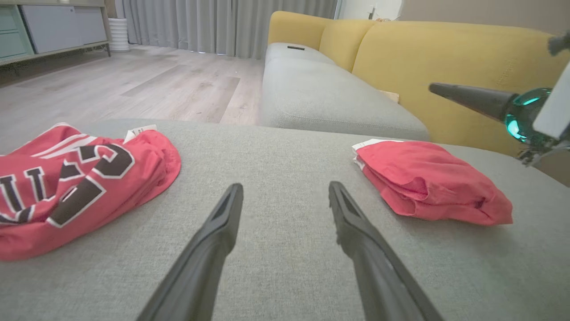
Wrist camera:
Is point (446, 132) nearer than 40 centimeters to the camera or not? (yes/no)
No

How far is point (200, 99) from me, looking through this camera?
161.1 centimeters

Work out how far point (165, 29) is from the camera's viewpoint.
318.5 centimeters

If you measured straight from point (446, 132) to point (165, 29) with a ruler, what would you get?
392.9 centimeters

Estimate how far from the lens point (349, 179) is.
31.9 centimeters

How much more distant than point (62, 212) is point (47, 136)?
7.0 centimeters

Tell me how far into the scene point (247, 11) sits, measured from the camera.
314.5 centimeters

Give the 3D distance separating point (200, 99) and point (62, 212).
161.5 centimeters

